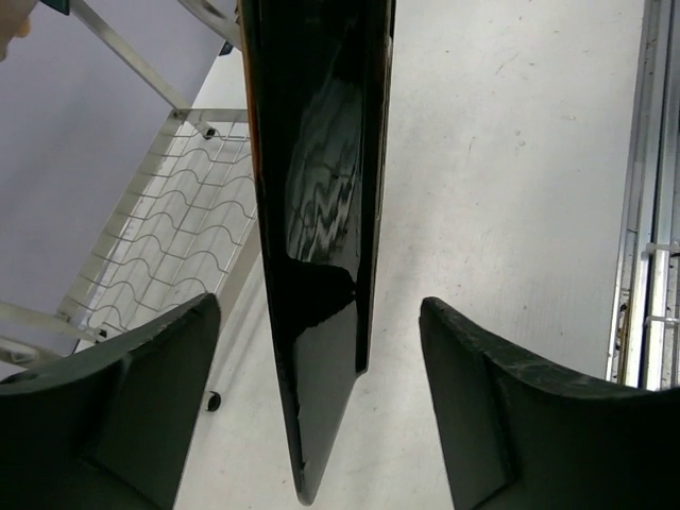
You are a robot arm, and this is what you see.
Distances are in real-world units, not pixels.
how far is it point (344,456) to point (531,487)
=> Around 37.8 centimetres, point to point.
Less than 3.3 centimetres from the camera: is that where point (531,487) is? (Y/N)
=> N
Ranking point (678,148) and point (283,199) by distance from the camera, which comes out farther?
=> Point (678,148) is further away.
is the camera less than 100 centimetres away from point (135,162)
(Y/N)
=> Y
20 centimetres — is point (344,456) closer than that to the camera? (Y/N)
=> N
Which is the more faraway one, point (427,313) or point (73,308)?
=> I think point (73,308).
